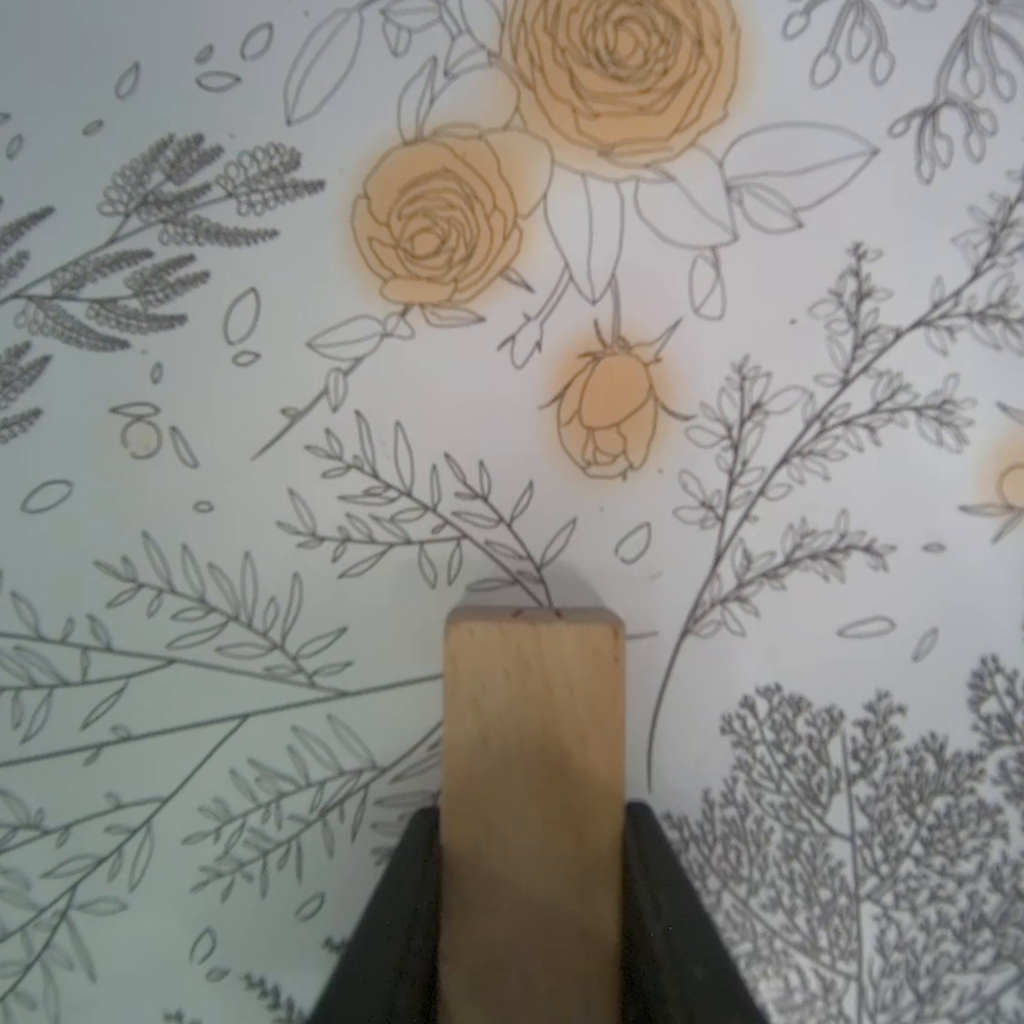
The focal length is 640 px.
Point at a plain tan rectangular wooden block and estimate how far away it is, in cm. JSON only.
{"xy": [534, 668], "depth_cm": 8.7}
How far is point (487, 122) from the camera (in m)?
0.10
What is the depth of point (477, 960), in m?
0.08
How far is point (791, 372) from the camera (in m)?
0.10
